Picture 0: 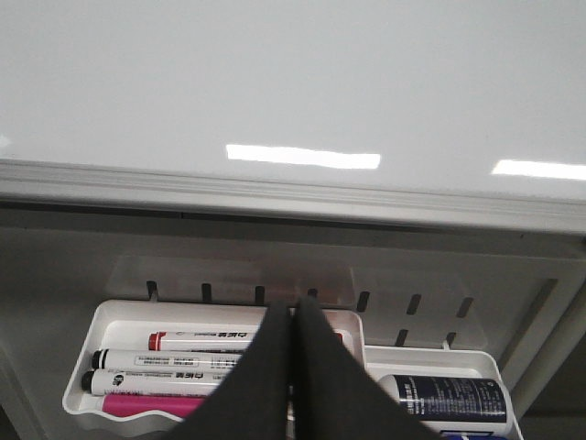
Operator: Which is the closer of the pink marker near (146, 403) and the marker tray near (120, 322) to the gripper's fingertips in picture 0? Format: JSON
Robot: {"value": "pink marker"}
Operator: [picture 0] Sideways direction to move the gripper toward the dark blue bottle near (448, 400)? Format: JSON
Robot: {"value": "right"}
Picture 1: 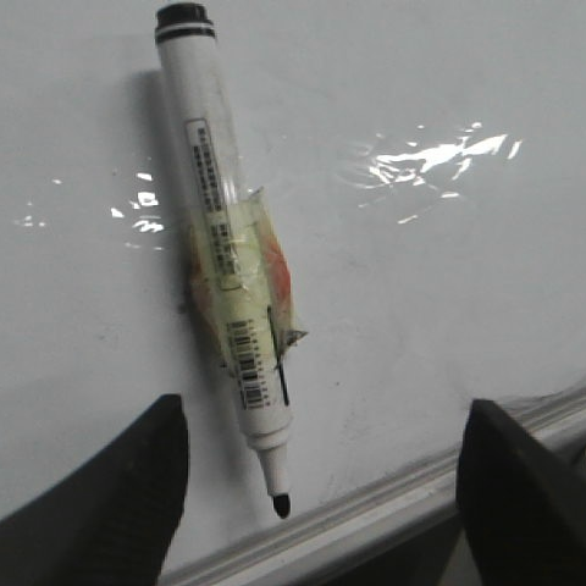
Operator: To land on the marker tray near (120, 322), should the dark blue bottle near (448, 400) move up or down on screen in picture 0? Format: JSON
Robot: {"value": "up"}
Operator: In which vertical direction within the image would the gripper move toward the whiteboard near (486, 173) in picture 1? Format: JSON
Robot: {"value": "up"}
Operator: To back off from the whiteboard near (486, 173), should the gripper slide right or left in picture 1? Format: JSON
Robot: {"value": "left"}
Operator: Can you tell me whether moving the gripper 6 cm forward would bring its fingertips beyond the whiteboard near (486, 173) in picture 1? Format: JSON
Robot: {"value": false}
